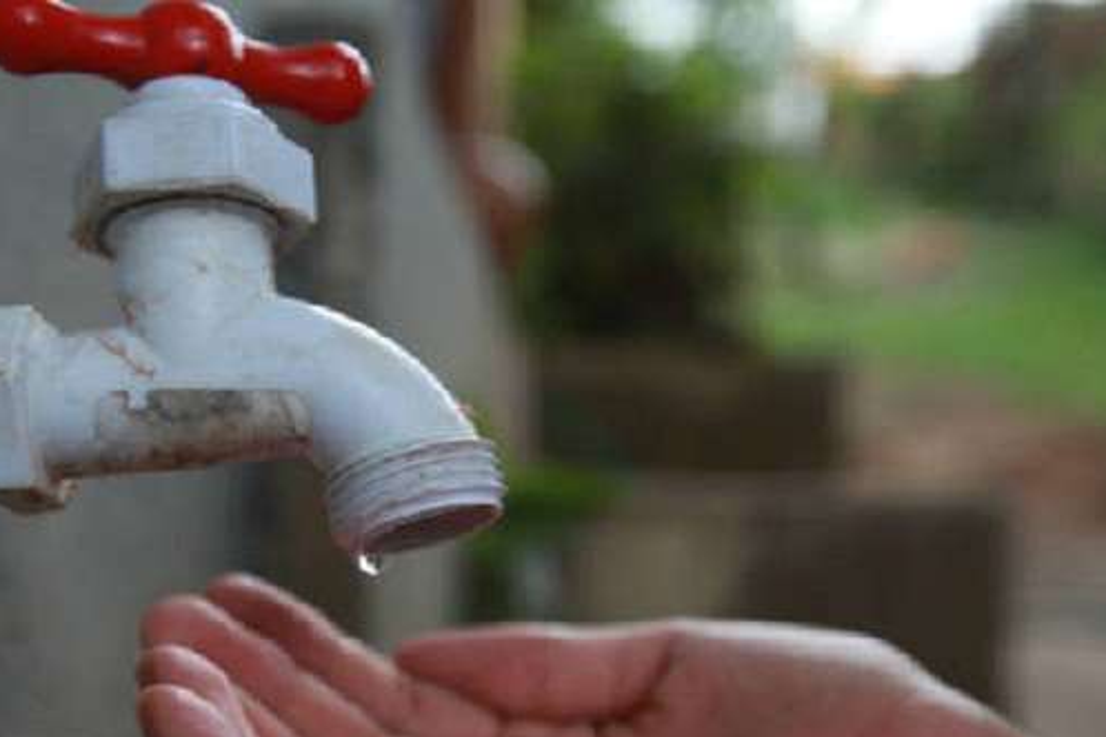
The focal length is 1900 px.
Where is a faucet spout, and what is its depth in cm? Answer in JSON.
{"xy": [312, 360], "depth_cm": 28.4}
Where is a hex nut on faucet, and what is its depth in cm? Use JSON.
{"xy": [192, 160], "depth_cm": 27.9}
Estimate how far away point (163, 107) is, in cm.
28.1
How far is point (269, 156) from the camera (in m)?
0.286
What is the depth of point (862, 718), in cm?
36.3
